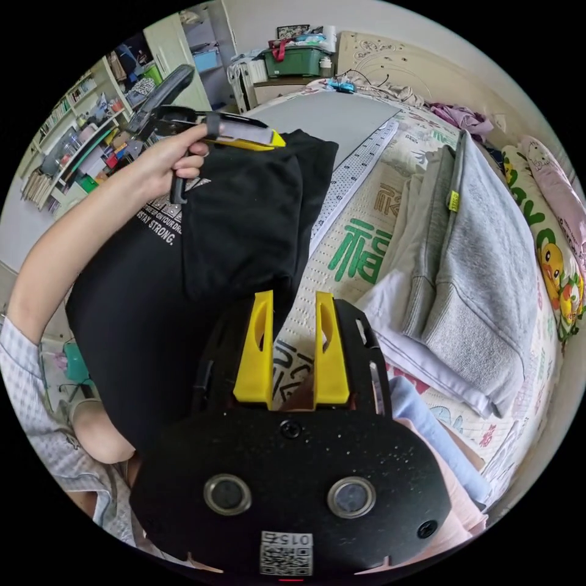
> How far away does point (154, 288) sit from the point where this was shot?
around 21.4 centimeters
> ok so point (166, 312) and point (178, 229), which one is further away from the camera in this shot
point (178, 229)
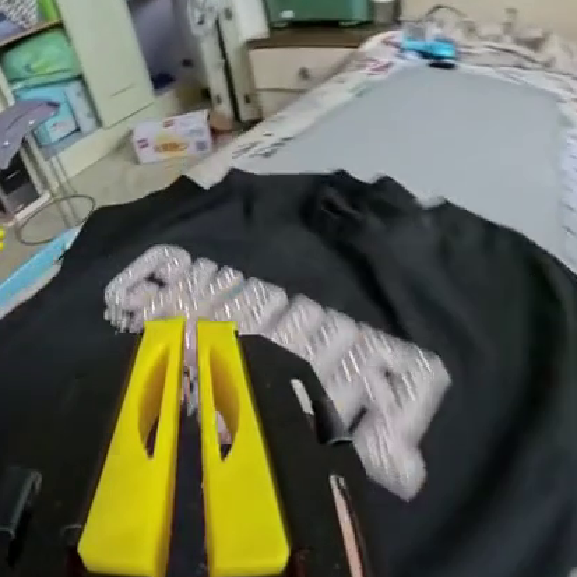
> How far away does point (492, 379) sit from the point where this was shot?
around 29.2 centimeters
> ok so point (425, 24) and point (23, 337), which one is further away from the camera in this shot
point (425, 24)
